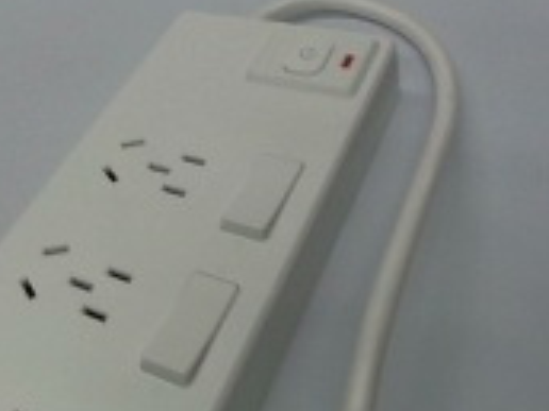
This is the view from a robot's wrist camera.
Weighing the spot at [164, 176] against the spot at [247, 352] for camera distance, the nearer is the spot at [247, 352].
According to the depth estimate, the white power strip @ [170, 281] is 18.5 centimeters from the camera.
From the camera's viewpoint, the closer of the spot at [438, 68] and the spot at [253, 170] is the spot at [253, 170].
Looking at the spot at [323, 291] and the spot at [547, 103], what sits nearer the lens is the spot at [323, 291].
